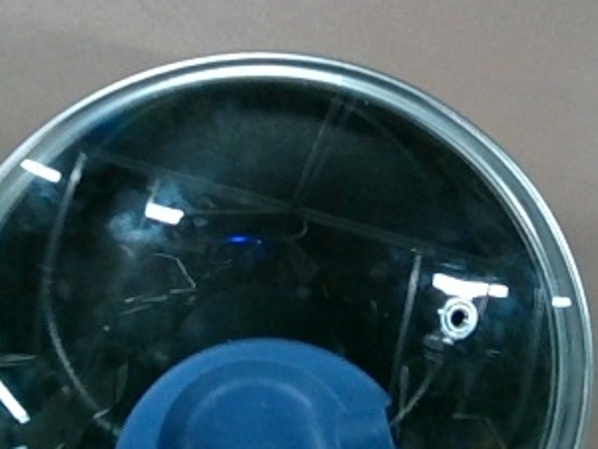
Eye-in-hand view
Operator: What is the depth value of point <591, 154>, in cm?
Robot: About 29.1 centimeters
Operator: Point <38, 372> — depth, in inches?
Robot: About 8.3 inches
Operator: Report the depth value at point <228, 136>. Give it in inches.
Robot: About 7.8 inches
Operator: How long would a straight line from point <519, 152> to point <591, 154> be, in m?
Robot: About 0.028 meters
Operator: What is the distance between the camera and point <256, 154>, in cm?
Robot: About 20.0 centimeters
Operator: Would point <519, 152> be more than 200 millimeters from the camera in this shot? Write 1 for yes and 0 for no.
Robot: 1
